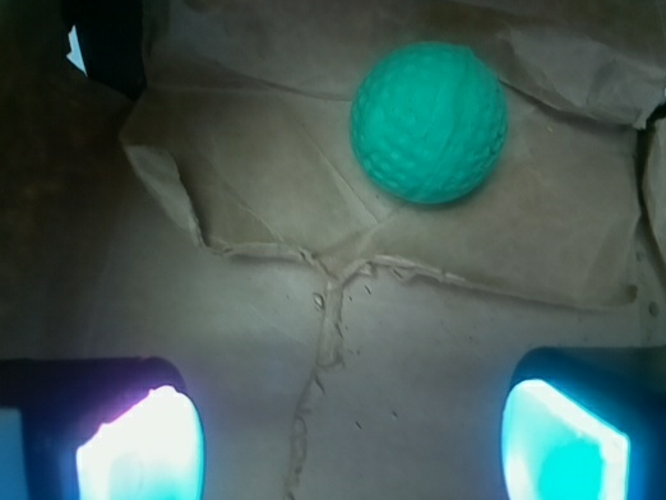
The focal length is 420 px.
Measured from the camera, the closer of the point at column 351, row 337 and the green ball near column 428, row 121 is the green ball near column 428, row 121.
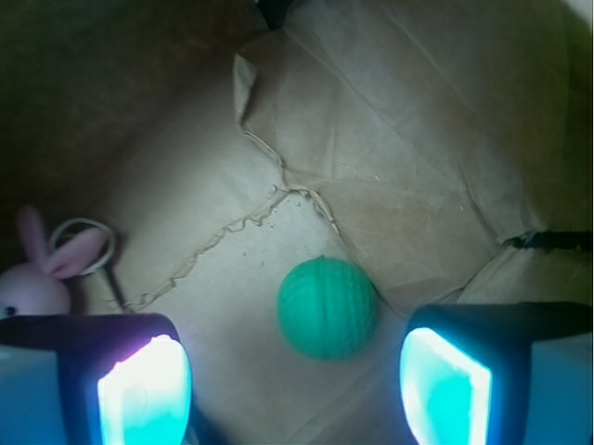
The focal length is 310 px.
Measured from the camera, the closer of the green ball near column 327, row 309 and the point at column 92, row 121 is the green ball near column 327, row 309.
